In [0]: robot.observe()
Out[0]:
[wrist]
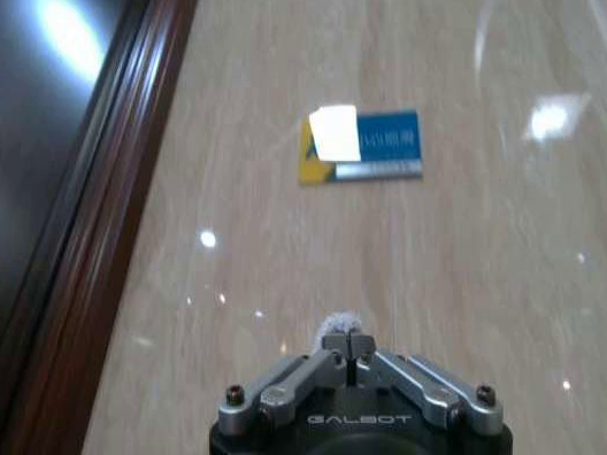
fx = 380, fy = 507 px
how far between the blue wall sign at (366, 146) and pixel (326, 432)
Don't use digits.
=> twenty-six centimetres
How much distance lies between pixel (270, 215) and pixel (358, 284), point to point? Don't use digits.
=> nine centimetres
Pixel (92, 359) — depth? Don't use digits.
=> thirty-one centimetres
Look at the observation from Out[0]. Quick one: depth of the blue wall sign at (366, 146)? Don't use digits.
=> thirty-four centimetres
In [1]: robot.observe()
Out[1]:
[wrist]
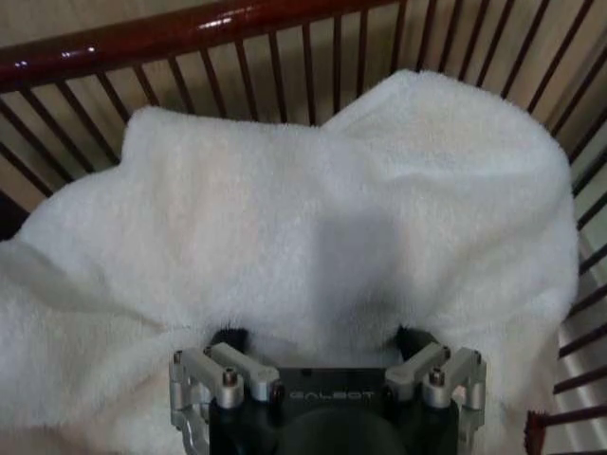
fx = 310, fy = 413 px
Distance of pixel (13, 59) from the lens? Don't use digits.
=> seventeen centimetres
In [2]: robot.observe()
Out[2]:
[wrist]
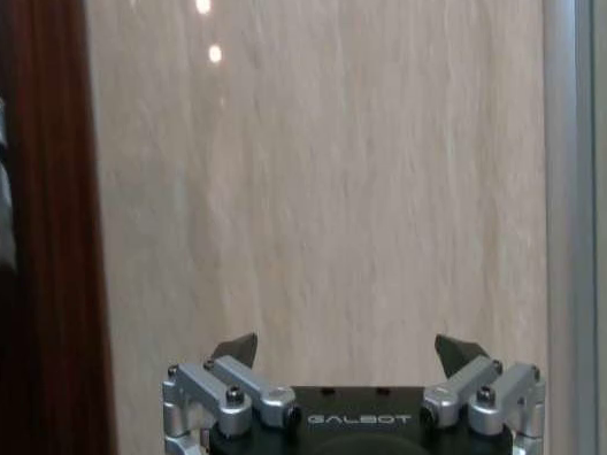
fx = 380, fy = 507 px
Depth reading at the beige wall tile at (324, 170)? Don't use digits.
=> thirty-seven centimetres
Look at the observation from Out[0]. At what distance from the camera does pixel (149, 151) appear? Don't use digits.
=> thirty-nine centimetres
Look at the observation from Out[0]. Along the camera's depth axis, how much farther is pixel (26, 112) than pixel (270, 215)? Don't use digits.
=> thirty centimetres
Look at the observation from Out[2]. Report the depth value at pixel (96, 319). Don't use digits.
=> thirty-three centimetres
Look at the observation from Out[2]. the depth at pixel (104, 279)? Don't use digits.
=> thirty-four centimetres
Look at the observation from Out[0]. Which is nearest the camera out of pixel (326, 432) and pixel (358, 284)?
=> pixel (326, 432)
